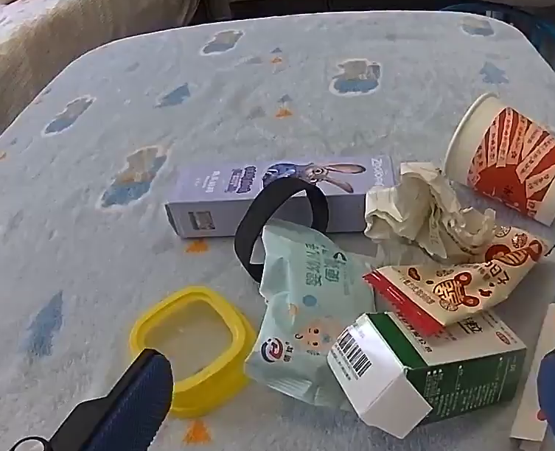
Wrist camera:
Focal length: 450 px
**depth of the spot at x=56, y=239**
34.2 centimetres

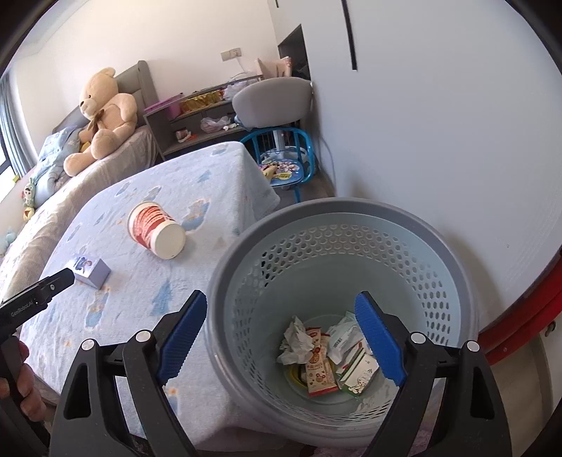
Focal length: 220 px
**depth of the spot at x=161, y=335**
7.1 centimetres

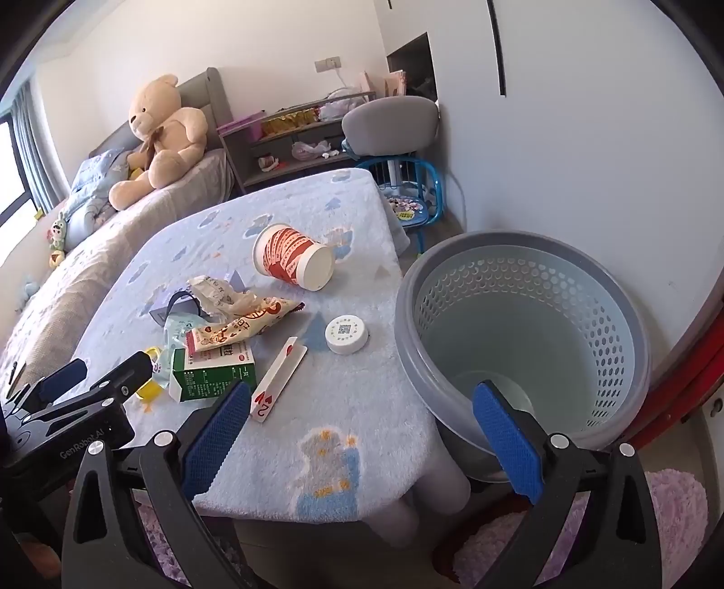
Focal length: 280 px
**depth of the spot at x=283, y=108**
147.2 centimetres

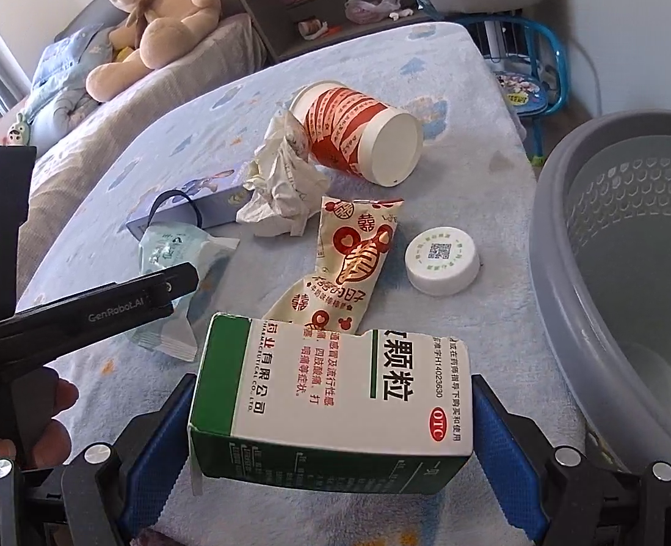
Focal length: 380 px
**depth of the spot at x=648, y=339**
29.5 centimetres

